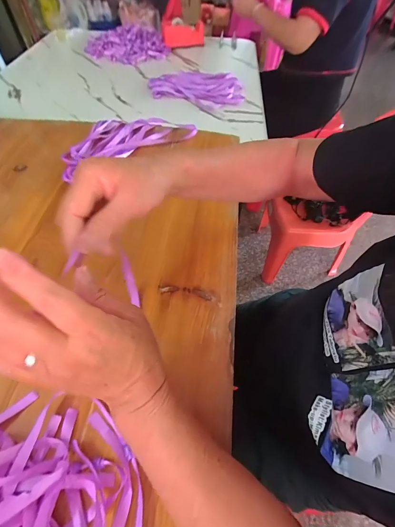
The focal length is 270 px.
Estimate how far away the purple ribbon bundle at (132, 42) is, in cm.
92.8
